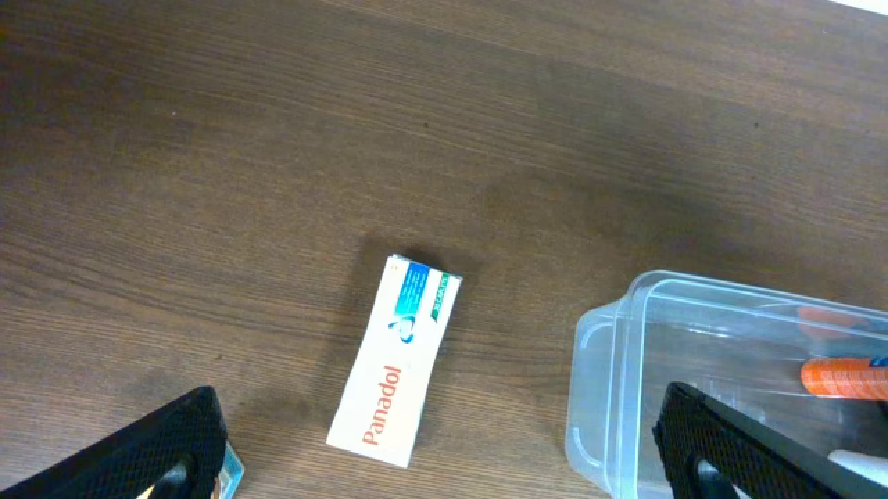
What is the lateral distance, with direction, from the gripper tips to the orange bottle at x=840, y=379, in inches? Best guess: 10.8 in to the right.
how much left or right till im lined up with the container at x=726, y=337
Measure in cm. Should be 21.6 cm to the right.
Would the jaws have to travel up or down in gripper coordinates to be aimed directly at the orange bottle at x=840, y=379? Move the gripper down.
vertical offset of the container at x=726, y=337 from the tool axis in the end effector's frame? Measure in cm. Move 14.0 cm down.
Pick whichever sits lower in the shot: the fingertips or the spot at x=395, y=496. The spot at x=395, y=496 is lower in the shot.
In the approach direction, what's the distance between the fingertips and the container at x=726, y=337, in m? That'd be 0.209 m.
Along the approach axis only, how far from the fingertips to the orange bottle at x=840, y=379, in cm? Around 17.0 cm to go.
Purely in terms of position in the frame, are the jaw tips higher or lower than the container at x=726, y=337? The jaw tips are lower in the frame.
